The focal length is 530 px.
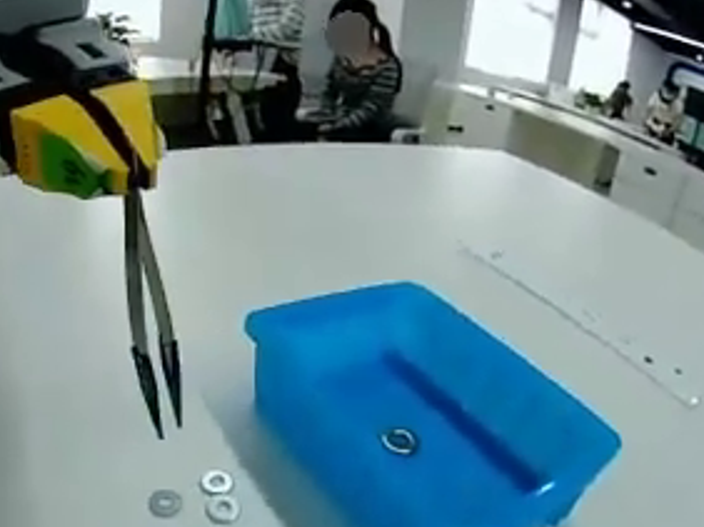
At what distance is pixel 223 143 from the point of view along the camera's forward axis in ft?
7.976

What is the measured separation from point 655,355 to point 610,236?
0.372 m

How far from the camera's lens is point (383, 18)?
4118mm

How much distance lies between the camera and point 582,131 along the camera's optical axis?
2.846 metres

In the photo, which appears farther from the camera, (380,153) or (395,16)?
(395,16)

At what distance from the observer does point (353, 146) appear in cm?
96.4

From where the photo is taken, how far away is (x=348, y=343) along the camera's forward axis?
0.314 m

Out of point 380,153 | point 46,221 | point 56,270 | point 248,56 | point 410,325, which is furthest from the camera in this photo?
point 248,56

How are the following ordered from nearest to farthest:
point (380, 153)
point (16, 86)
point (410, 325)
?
point (16, 86) → point (410, 325) → point (380, 153)

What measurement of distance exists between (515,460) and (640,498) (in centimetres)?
8.6

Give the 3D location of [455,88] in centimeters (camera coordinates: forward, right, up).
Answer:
(364.4, 74.9, 129.1)

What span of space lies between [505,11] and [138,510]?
5.842m

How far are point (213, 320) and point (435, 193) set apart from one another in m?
0.460

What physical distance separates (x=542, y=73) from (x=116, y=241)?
238.07 inches

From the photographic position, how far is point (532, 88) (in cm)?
547.5

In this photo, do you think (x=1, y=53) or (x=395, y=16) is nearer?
(x=1, y=53)

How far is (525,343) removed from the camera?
39.4 cm

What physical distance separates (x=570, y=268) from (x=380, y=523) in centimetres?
45.5

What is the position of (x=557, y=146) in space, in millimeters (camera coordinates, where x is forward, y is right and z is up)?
(3162, 1306, 803)

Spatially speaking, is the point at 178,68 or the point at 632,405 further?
the point at 178,68

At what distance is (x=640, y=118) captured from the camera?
16.989 feet

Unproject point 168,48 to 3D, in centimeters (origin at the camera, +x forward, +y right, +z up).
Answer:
(397.7, -144.5, 186.7)

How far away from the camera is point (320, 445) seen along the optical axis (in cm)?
22.6
